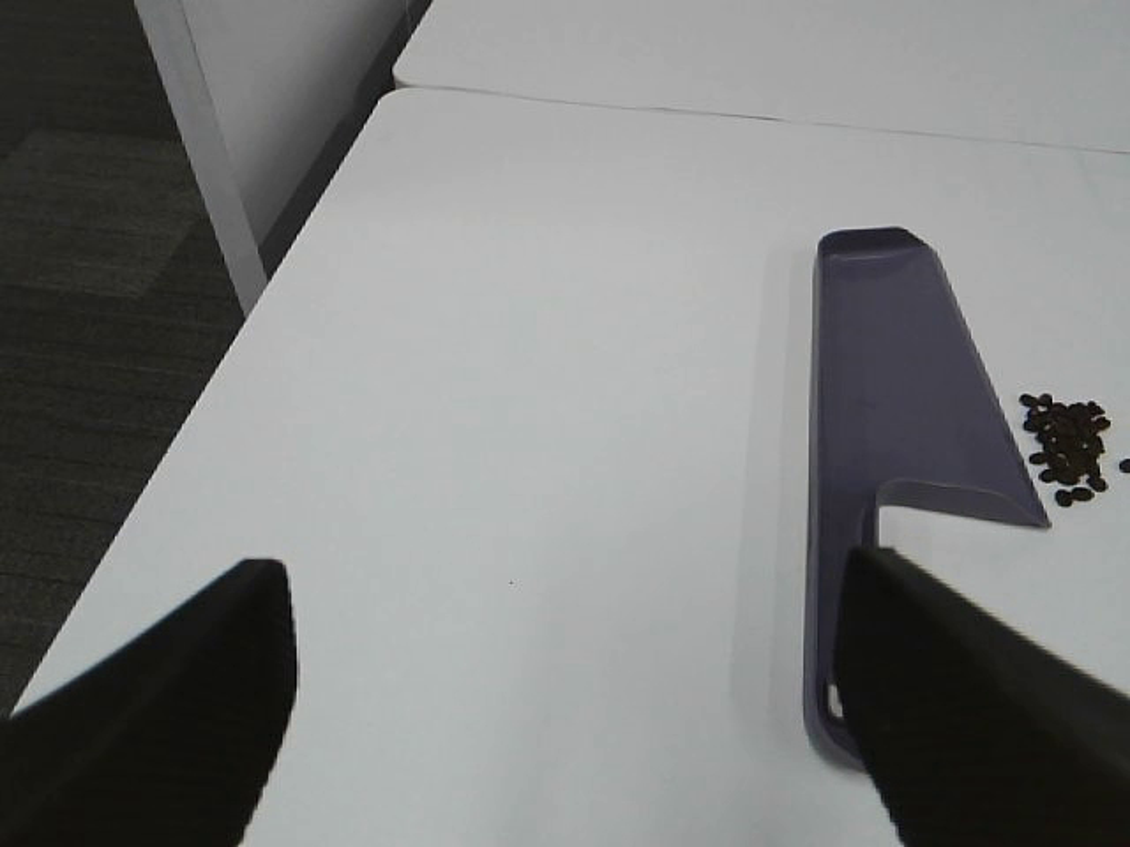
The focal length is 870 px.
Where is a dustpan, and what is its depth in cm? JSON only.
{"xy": [892, 378], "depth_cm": 52.3}
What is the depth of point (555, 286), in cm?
56.7
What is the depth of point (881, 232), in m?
0.577
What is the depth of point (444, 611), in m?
0.418
